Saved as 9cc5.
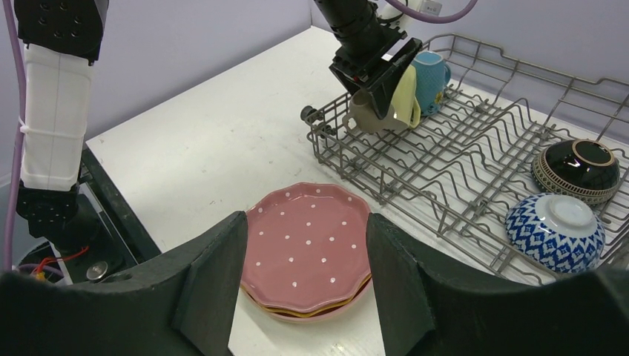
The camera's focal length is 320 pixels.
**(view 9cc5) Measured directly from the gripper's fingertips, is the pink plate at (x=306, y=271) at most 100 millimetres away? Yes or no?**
no

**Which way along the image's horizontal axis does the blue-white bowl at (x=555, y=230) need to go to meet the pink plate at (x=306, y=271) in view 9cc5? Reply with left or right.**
left

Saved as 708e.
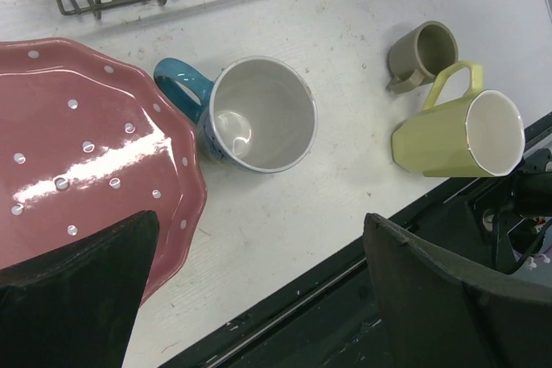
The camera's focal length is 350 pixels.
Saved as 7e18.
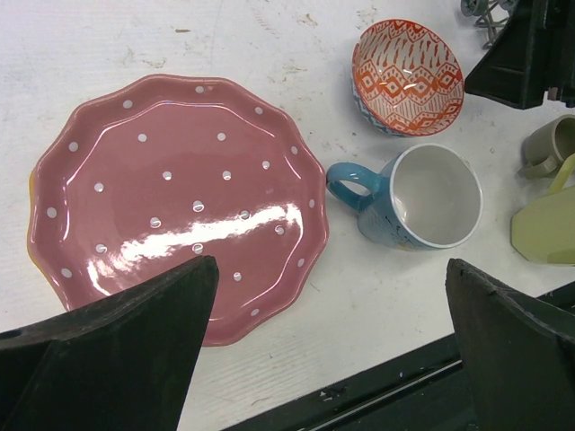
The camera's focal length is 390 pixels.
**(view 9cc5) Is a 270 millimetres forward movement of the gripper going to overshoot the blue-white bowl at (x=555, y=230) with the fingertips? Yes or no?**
yes

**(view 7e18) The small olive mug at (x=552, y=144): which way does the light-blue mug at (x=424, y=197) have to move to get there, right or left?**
right

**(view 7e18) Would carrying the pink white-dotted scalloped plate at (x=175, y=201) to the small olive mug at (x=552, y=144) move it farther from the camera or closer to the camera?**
farther

